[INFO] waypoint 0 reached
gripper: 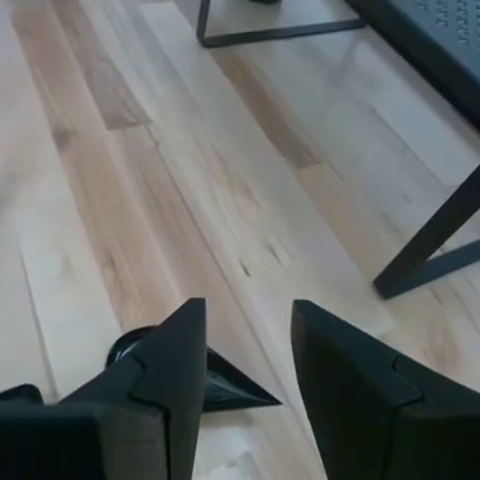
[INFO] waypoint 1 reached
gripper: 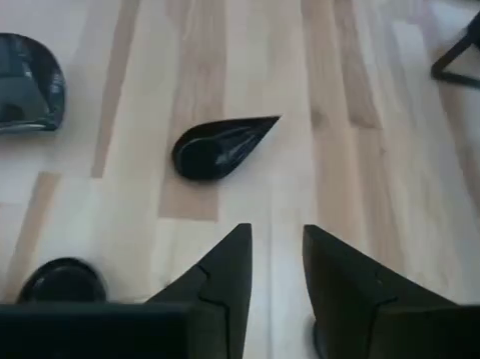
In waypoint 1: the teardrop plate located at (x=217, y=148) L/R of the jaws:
left
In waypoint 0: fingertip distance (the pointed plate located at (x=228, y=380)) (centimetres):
13.9
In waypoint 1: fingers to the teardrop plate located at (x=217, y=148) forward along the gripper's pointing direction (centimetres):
16.5
